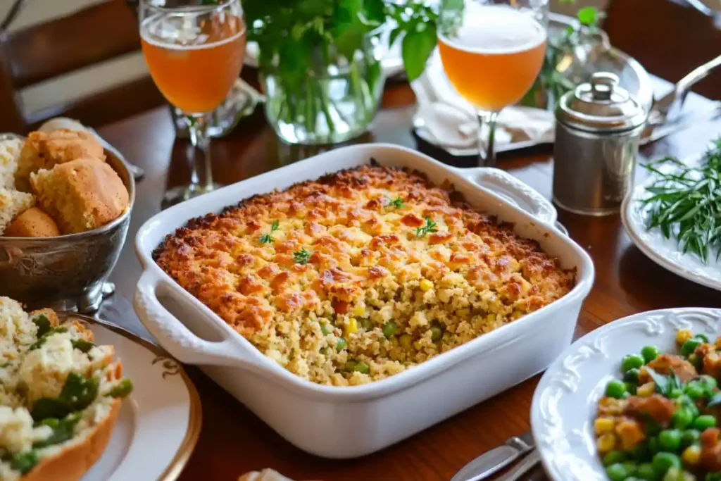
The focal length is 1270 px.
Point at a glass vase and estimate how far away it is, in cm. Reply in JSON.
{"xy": [327, 94], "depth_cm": 112.7}
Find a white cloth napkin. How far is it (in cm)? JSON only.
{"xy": [464, 120], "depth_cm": 115.7}
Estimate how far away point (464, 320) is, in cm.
91.8
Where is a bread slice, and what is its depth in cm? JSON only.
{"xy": [81, 194], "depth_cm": 88.1}
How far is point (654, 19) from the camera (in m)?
1.389
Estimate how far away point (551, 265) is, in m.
0.913
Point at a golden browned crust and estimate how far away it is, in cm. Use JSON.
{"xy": [361, 267], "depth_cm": 91.3}
